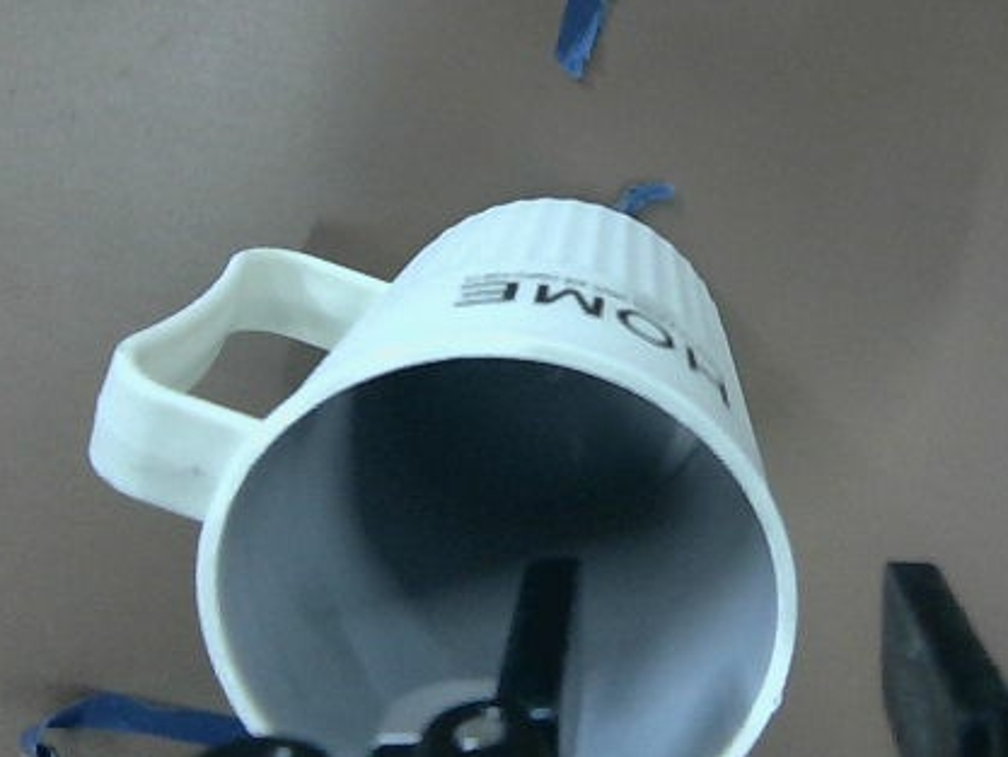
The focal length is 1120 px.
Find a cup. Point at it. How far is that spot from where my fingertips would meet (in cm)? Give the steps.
Where the fingertips would meet: pixel (729, 631), depth: about 16.0 cm
Cup: pixel (530, 400), depth: about 25.1 cm
Forward = object depth - fingertip depth = 25.1 - 16.0 = 9.1 cm
Right of the fingertips: about -3.7 cm
Down from the fingertips: about -1.9 cm
Distance = sqrt(forward^2 + right^2 + down^2) = sqrt(9.1^2 + (-3.7)^2 + (-1.9)^2) = 10.0 cm
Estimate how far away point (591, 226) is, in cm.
22.0
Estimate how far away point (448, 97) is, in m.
0.235
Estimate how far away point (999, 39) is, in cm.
23.3
